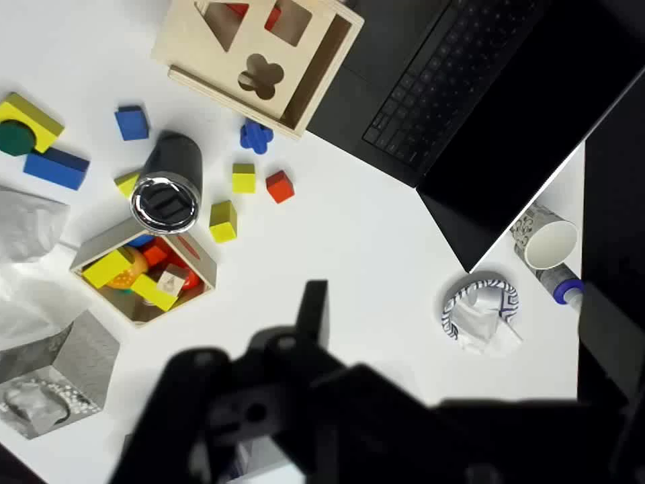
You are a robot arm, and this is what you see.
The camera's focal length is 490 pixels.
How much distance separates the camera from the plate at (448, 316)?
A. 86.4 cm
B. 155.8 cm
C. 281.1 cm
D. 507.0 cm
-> A. 86.4 cm
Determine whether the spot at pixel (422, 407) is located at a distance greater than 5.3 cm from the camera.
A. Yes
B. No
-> A. Yes
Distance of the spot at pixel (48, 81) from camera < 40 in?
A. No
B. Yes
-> B. Yes
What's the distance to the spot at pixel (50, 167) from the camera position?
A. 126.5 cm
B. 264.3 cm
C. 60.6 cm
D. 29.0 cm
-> C. 60.6 cm
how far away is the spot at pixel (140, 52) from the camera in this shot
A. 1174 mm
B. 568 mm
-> B. 568 mm
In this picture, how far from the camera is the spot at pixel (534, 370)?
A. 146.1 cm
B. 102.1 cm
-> B. 102.1 cm
